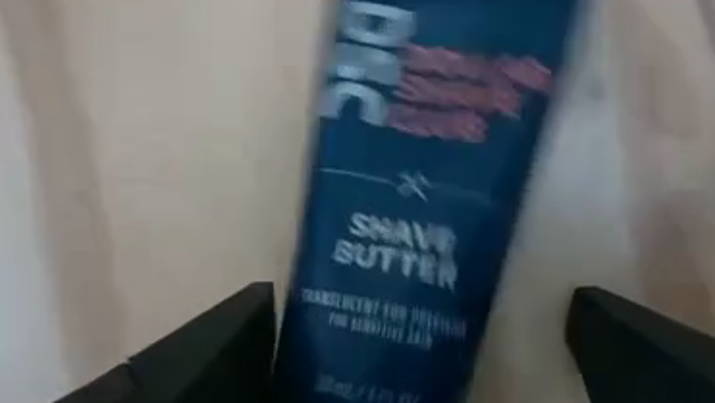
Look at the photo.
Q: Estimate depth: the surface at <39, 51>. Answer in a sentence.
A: I'd say 12.4 centimeters.
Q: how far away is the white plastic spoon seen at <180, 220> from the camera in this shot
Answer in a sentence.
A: I can't spot any white plastic spoon.
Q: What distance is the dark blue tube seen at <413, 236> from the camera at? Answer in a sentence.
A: It's 9.0 centimeters away.
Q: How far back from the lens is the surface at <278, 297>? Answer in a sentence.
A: It's about 11.5 centimeters away.
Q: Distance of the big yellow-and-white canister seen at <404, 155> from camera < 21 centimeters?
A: I'd need a view that shows the big yellow-and-white canister, and this one doesn't.
